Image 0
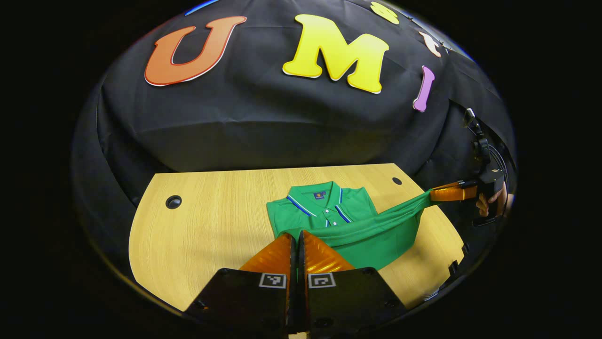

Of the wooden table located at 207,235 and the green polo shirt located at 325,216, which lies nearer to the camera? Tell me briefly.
The wooden table is closer to the camera.
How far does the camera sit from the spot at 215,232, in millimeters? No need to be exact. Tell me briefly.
Approximately 273 millimetres.
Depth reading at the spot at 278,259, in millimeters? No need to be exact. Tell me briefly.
About 87 millimetres from the camera.
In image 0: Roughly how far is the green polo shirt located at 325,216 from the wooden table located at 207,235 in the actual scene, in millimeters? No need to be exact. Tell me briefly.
Close to 292 millimetres.
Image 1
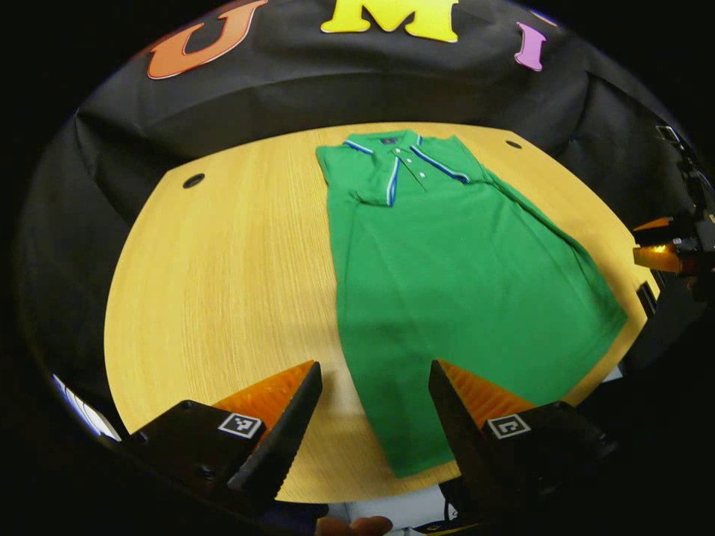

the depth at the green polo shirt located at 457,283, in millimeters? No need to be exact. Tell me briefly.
Looks like 228 millimetres.
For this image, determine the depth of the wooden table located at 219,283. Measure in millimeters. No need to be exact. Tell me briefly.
Somewhere near 240 millimetres.
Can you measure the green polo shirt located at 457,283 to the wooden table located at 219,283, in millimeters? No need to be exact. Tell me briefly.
Around 261 millimetres, point to point.
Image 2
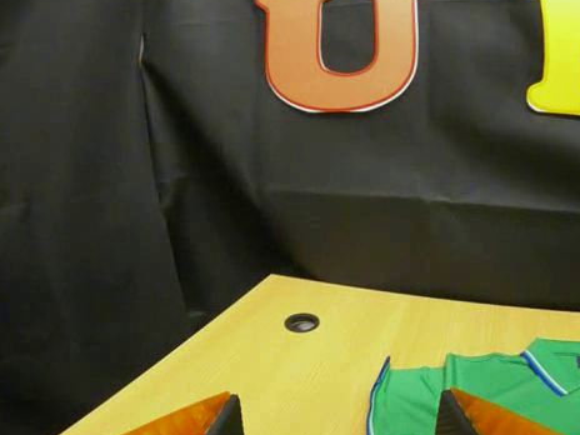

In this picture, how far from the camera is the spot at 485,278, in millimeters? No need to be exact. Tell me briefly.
The depth is 580 millimetres.
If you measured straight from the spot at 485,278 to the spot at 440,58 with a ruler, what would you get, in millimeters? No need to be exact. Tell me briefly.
That's roughly 401 millimetres.
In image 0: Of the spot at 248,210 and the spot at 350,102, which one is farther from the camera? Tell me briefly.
Farther: the spot at 350,102
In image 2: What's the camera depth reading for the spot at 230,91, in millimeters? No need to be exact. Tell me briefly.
Its depth is about 673 millimetres.
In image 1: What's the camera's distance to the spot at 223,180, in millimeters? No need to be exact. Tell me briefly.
About 388 millimetres from the camera.
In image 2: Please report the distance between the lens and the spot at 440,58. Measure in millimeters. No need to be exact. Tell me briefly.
Looks like 526 millimetres.
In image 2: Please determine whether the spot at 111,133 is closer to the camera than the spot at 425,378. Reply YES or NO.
NO
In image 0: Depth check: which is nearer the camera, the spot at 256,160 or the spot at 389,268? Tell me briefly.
The spot at 389,268 is nearer the lens.
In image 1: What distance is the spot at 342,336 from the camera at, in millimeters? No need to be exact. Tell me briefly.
Approximately 202 millimetres.
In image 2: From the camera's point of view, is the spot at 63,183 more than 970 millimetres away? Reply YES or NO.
NO
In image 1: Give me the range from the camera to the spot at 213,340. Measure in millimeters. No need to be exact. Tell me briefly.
Its depth is about 199 millimetres.
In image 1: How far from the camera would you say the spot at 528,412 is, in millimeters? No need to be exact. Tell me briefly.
It's about 59 millimetres away.
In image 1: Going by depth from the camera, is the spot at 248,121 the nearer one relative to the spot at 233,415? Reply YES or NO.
NO
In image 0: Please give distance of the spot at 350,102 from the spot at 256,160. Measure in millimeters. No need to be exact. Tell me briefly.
Close to 372 millimetres.
